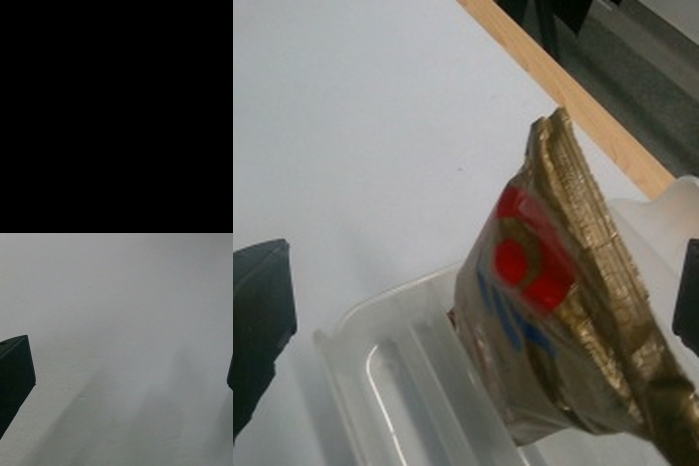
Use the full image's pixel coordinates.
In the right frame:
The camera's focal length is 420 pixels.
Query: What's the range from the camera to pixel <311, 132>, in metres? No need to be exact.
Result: 0.37 metres
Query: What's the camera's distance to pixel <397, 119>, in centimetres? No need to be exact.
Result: 39 centimetres
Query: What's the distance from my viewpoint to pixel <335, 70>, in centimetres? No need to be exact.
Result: 41 centimetres
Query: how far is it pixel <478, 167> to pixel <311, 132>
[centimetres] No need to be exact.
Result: 15 centimetres
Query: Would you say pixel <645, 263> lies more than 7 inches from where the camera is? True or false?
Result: true
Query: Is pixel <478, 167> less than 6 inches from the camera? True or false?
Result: false
